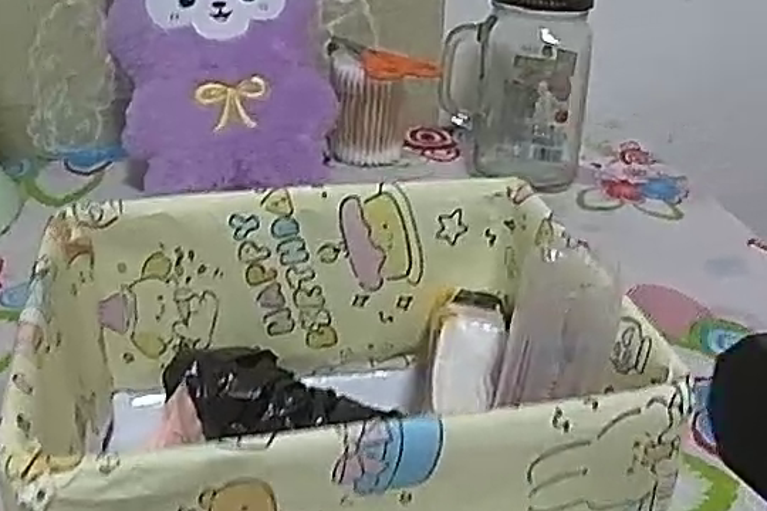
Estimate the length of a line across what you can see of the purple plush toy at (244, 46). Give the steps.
Real span ~ 12.9 cm
Edges: (123, 69), (317, 33)
Span in pixels = sqrt((317 - 123)**2 + (69 - 33)**2) = 197 px
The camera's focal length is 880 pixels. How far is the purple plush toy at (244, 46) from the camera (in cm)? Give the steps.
Depth = focal length * real span / span in pixels = 880 * 12.9 / 197 = 57.6 cm
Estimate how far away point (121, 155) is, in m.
0.642
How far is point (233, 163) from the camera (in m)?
0.538
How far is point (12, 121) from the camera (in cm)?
64.1
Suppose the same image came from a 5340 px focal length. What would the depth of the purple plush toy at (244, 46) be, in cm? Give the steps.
Depth = focal length * real span / span in pixels = 5340 * 12.9 / 197 = 349.7 cm
